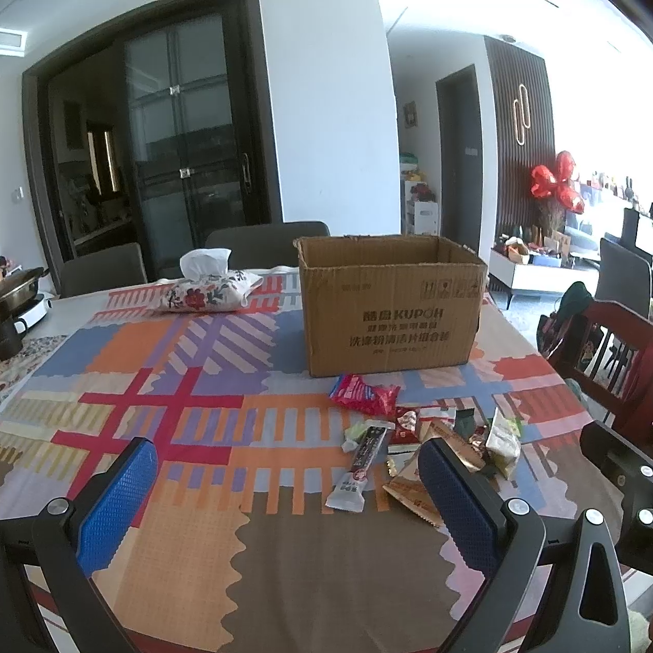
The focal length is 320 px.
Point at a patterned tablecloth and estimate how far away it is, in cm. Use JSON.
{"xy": [199, 391], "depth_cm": 41.1}
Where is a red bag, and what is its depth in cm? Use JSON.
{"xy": [364, 394], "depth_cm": 34.1}
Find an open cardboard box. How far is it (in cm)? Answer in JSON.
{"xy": [390, 308], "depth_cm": 35.1}
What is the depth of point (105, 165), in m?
2.860
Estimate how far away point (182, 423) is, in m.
0.361
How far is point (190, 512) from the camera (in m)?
0.257
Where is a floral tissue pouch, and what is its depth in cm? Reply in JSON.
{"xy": [208, 287], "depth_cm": 59.8}
